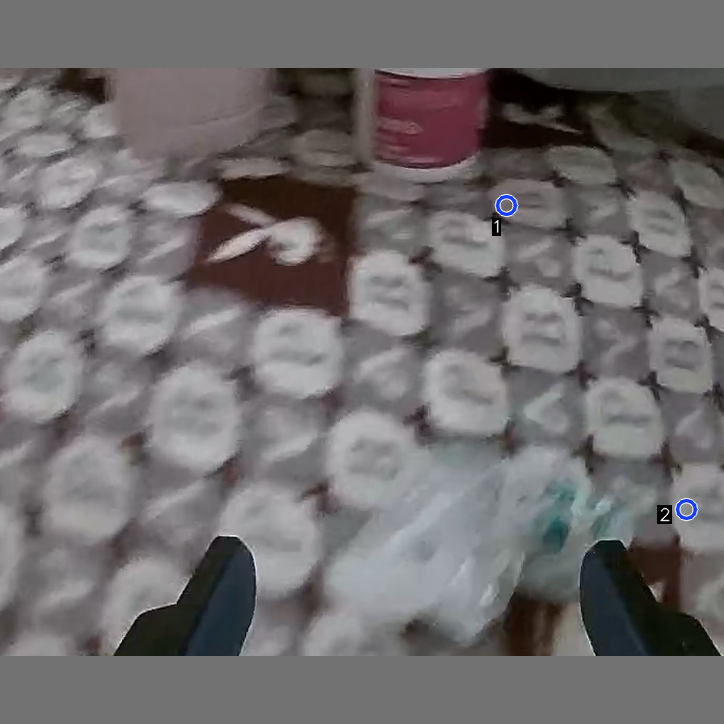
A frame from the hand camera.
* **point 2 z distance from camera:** 7 inches.
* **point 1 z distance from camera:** 9 inches.
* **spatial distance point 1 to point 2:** 5 inches.
